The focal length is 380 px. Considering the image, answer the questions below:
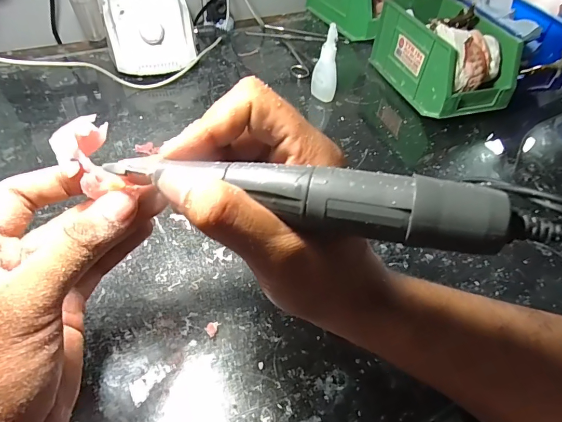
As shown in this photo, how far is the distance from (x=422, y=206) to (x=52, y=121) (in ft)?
1.362

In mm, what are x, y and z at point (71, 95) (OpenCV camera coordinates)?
(-243, -134, 446)

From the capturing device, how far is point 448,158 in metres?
0.413

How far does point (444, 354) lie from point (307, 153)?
0.410 feet

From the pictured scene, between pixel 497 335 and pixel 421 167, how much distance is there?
0.795 feet

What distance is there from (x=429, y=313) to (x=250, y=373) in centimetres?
12.3

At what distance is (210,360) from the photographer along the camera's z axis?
0.830ft

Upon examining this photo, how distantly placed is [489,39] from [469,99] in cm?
7.3

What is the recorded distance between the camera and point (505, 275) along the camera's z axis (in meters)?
0.314

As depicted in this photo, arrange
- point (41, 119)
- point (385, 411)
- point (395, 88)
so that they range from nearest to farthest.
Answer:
point (385, 411) → point (41, 119) → point (395, 88)

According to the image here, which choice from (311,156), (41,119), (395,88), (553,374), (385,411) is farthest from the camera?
(395,88)

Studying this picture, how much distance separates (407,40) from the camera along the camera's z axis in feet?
1.540

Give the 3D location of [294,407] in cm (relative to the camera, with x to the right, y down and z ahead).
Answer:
(0.8, 12.2, 23.7)

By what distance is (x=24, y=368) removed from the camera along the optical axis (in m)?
0.146

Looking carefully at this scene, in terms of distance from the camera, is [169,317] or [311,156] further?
[169,317]

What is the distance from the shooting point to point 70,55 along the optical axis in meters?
0.514

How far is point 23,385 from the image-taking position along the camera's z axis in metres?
0.145

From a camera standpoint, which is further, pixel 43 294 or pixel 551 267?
pixel 551 267

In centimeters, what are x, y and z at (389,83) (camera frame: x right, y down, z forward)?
(14.8, -17.3, 51.6)

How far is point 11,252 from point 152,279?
11.5 cm

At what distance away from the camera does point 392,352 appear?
20.3cm

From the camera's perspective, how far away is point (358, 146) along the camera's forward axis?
16.41 inches

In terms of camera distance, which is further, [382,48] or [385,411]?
[382,48]
